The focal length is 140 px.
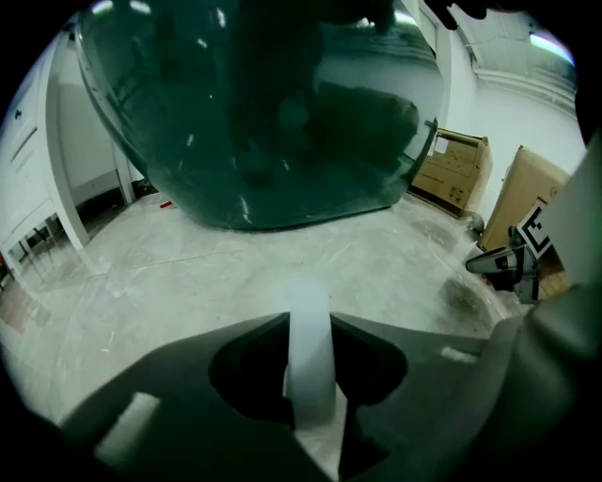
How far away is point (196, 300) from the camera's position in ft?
0.485

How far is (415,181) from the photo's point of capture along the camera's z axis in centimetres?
85.0

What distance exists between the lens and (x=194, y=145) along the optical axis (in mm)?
126

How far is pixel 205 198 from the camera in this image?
19.4cm

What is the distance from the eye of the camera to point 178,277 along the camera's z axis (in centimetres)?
17.0

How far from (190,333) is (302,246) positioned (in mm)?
211

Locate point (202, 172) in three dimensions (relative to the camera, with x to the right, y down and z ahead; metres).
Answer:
(-0.135, -0.094, 0.158)

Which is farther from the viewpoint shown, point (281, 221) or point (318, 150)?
point (281, 221)

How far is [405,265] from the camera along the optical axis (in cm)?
24.0

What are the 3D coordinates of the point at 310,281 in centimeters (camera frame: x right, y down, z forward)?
(1.1, 5.5, 19.6)

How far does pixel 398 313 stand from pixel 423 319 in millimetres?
44

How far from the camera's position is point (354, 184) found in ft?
0.886

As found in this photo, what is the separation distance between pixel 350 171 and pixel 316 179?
72 millimetres

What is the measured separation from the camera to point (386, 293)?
18.7 cm

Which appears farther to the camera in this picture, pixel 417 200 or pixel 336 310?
pixel 417 200

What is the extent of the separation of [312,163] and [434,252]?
0.364 m

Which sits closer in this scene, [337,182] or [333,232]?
[337,182]

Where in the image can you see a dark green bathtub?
[263, 121]
